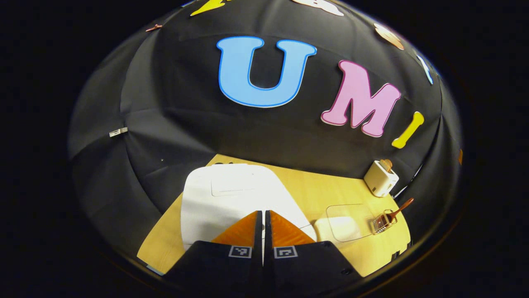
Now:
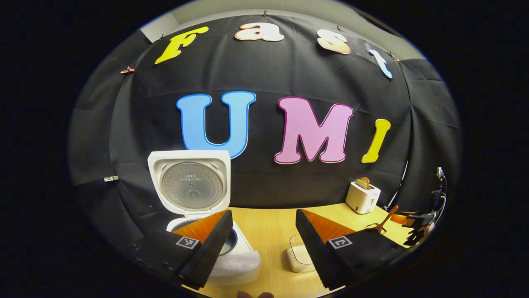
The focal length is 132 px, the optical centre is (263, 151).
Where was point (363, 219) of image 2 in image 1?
[377, 201]
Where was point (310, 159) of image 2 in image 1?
[353, 125]
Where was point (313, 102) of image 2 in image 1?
[370, 74]
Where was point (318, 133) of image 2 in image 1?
[368, 103]
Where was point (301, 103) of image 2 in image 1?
[360, 71]
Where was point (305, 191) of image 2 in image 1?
[336, 157]
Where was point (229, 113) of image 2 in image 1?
[283, 59]
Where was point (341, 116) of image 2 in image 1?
[390, 95]
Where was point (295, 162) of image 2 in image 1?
[339, 124]
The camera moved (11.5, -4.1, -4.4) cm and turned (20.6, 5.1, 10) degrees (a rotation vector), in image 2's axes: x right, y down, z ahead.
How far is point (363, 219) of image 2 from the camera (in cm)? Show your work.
In image 1: (377, 201)
Lens distortion: too large to triangulate
Estimated depth ≈ 47.3 cm
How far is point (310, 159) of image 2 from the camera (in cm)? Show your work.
In image 1: (353, 125)
Lens distortion: too large to triangulate
Estimated depth ≈ 54.5 cm
